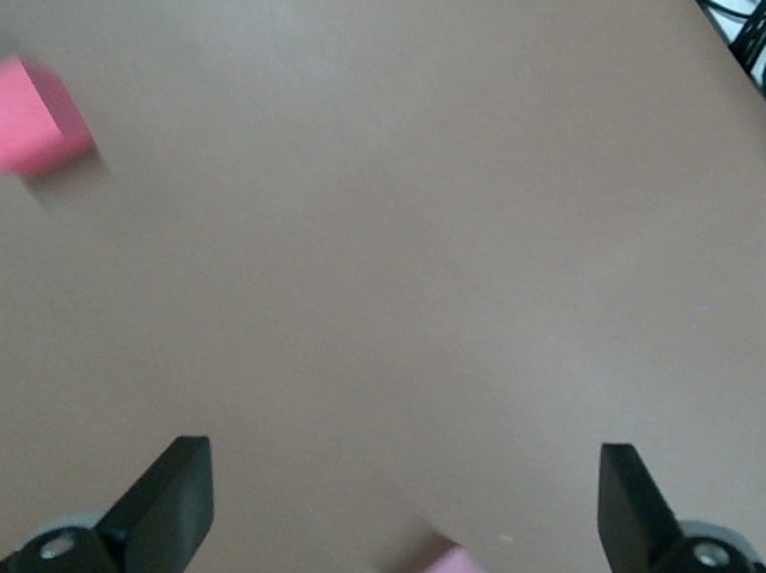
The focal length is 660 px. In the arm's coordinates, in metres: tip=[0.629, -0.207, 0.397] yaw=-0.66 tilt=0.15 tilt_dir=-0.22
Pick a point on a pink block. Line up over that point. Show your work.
Pink block: pixel (17, 114)
Spot straight below the gripper: (374, 290)
Gap right in the image ≈ -0.252 m
Gap up in the image ≈ 0.142 m
Image right, in the arm's axes = (cos(yaw), sin(yaw)) = (cos(-0.66), sin(-0.66)) = (0.790, -0.613)
Image up, in the arm's axes = (-sin(yaw), cos(yaw)) = (0.613, 0.790)
Move = gap right × image right + gap up × image up = -0.252 × (0.790, -0.613) + 0.142 × (0.613, 0.790) = (-0.112, 0.267) m
New position = tip + move = (0.629, -0.207) + (-0.112, 0.267) = (0.517, 0.060) m
Length of the move = √((-0.112)² + 0.267²) = 0.290 m
Lined up already (within 0.02 m)? 0.290 ≥ 0.02, so no
